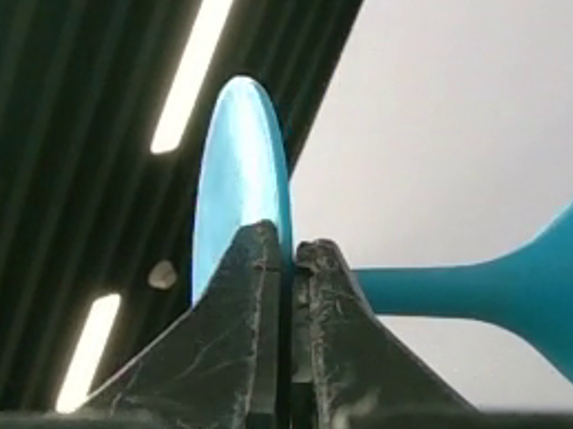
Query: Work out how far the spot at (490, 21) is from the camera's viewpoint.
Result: About 0.83 meters.
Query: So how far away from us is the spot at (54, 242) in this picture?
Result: About 2.53 meters.
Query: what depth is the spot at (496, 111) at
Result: About 0.84 meters.
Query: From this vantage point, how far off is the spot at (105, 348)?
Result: About 3.00 meters.
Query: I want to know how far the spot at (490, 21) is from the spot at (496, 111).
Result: About 0.08 meters.
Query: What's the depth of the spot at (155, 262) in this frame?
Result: About 2.95 meters.
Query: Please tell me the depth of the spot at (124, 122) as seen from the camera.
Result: About 2.48 meters.
